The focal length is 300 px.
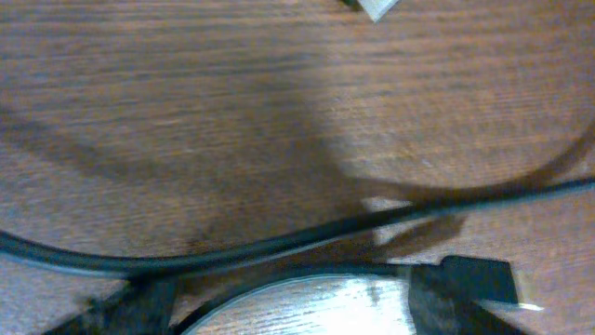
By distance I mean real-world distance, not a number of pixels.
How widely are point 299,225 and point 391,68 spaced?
6.7cm

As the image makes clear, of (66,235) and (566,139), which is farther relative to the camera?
(566,139)

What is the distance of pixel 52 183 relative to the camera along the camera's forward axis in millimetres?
94

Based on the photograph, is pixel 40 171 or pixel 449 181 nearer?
pixel 40 171

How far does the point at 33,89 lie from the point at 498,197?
16.9cm

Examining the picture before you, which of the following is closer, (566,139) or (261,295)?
(261,295)

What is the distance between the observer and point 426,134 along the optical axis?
4.51 inches

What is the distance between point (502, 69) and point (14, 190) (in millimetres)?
178

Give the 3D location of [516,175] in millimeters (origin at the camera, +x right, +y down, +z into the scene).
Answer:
(90, 3, 121)

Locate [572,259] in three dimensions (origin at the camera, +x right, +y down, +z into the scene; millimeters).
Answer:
(116, 39, 125)

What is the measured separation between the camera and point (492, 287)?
94mm

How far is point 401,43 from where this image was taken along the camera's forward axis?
0.113 metres

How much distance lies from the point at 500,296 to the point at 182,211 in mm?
105

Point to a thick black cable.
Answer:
(280, 244)

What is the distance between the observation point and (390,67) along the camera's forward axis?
0.368ft

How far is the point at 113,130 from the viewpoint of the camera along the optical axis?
0.097 metres

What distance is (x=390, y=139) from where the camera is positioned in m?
0.112

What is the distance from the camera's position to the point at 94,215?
96 millimetres
